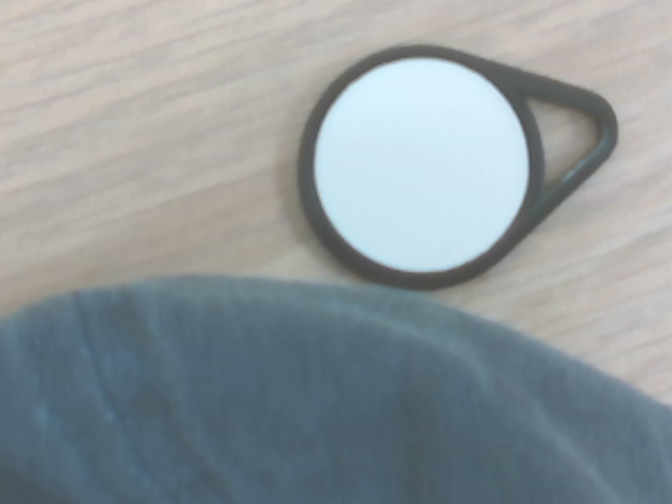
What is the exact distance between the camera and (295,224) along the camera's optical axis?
0.196 metres

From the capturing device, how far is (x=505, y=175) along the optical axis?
19.4 cm

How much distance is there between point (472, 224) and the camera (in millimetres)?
194

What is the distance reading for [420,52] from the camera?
0.638ft

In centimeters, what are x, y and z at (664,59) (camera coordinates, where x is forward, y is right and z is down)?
(19.6, 4.7, -2.8)

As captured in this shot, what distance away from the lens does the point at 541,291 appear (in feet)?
0.645

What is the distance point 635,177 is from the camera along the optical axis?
7.74 inches

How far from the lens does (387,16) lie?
0.639 ft

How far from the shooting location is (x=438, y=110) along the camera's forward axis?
19.4cm

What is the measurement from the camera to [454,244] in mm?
194

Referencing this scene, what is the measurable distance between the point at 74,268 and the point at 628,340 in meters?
0.080

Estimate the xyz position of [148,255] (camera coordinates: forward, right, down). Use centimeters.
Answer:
(19.3, -2.7, 0.0)

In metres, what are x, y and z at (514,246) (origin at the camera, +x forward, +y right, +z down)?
(0.195, 0.026, -0.001)
